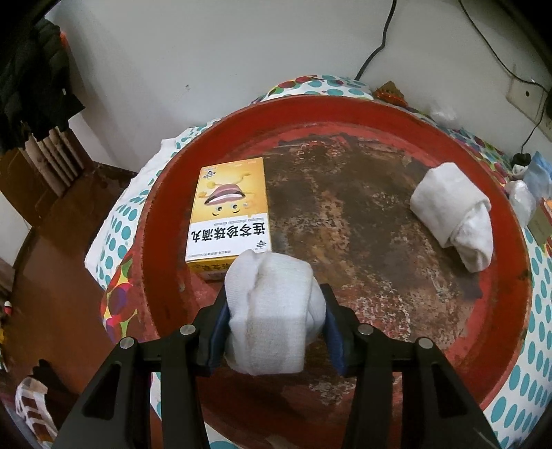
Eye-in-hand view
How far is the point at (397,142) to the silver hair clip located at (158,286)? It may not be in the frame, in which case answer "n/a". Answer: n/a
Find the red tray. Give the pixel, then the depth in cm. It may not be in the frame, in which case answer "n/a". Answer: (345,111), 22.1 centimetres
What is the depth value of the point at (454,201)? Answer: 10.8 centimetres
